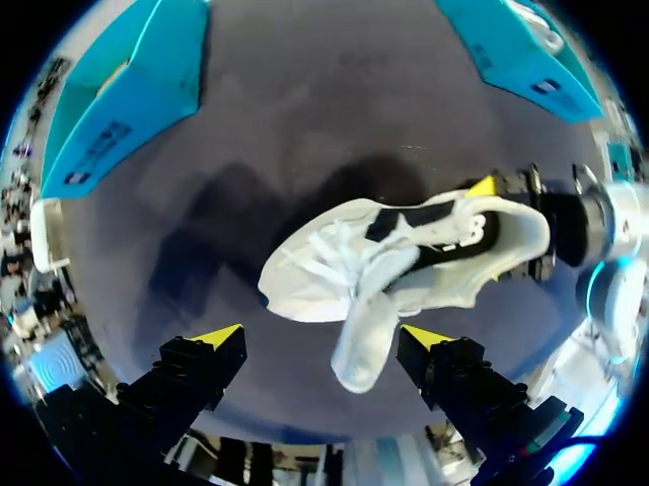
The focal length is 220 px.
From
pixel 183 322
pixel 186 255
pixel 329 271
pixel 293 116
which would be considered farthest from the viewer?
pixel 183 322

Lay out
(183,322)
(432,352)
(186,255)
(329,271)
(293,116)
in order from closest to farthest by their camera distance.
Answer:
(432,352)
(329,271)
(293,116)
(186,255)
(183,322)

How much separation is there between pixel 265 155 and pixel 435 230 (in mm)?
189

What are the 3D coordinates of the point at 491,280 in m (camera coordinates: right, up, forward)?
(0.246, -0.048, 0.240)

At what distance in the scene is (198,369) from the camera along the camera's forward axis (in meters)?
0.060

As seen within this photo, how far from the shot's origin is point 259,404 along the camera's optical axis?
0.974 ft

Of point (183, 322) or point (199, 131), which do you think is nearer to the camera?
point (199, 131)

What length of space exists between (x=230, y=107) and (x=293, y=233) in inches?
7.05

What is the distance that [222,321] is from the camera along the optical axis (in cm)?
26.2

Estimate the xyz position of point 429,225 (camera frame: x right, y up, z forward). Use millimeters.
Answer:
(80, 17, 146)

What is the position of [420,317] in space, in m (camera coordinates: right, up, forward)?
(0.128, -0.092, 0.252)

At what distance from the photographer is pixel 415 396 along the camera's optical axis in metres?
0.285

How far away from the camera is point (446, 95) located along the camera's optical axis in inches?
7.56

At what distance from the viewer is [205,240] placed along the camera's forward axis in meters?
0.240

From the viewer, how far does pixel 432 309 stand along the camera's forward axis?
24.9 centimetres

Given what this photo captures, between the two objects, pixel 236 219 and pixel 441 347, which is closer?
pixel 441 347

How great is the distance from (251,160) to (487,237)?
0.923 ft

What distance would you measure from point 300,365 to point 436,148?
0.336m

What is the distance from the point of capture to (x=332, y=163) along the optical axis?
0.219 metres

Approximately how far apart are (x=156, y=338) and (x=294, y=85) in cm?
45.8

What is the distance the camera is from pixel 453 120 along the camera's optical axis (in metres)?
0.200

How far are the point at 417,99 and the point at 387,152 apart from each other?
8.8 cm

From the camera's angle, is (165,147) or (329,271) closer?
(329,271)
